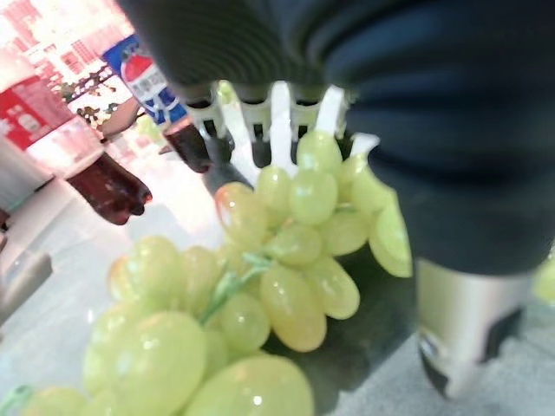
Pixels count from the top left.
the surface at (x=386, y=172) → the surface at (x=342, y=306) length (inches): 2.6
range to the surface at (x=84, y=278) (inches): 10.8
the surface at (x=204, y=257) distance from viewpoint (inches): 4.4
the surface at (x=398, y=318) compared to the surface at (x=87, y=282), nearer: surface at (x=398, y=318)
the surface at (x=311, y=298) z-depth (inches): 4.3
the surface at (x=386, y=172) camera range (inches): 2.4
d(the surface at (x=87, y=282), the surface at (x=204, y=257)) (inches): 8.9
